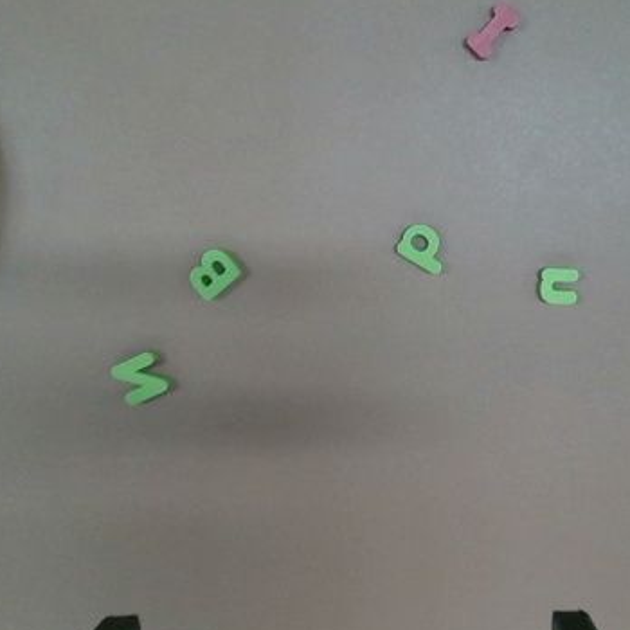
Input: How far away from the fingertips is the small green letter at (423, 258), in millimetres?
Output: 319
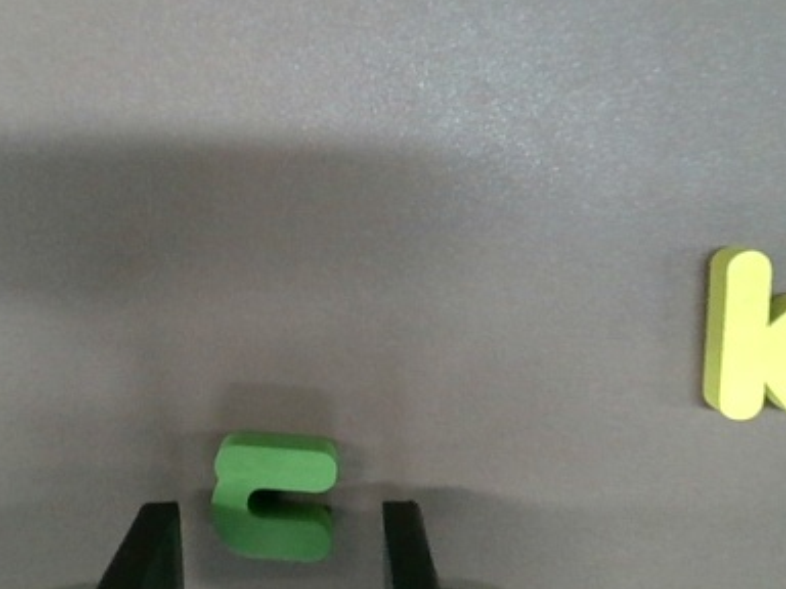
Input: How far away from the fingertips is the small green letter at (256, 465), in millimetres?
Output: 22
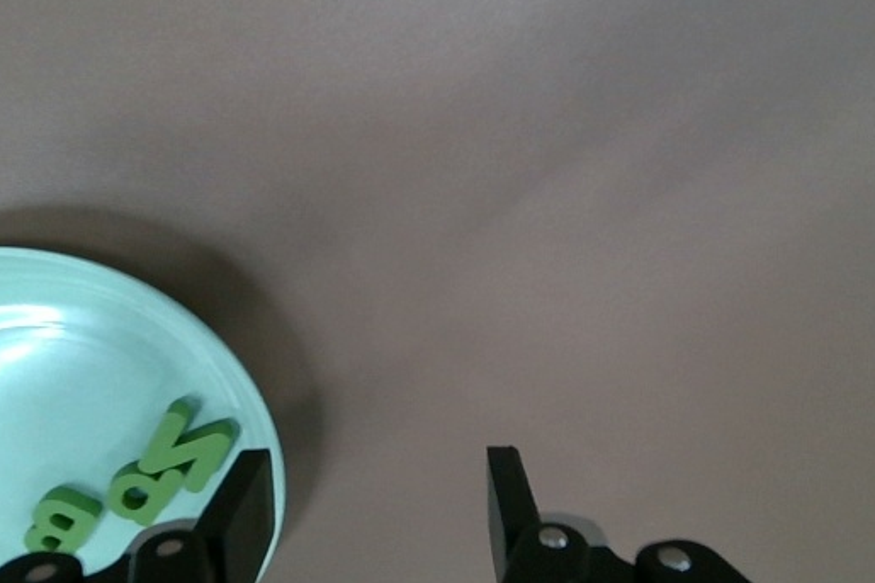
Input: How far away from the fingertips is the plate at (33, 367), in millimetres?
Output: 180
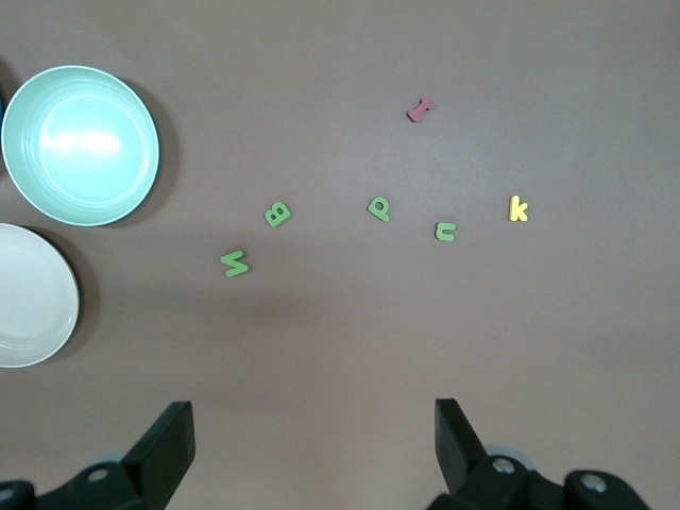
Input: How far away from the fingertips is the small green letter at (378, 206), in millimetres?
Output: 413
